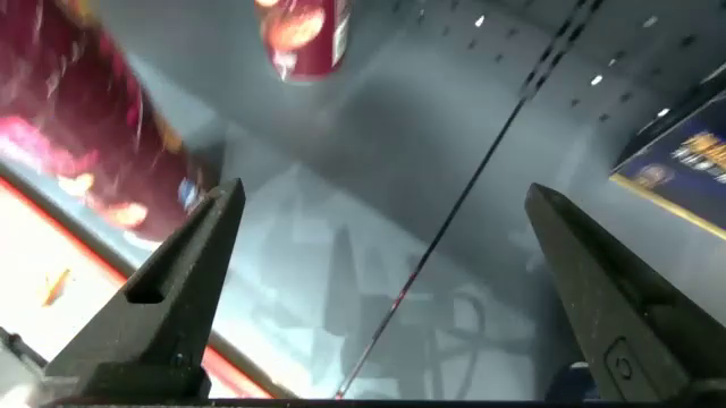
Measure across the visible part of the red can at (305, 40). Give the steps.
Actual size ≈ 6.5 cm
Opposite edges: (263, 40), (346, 40)
Apparent size = 346 - 263 = 83 px
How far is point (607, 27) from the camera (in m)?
0.245
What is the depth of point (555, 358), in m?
0.237
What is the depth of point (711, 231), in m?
0.277
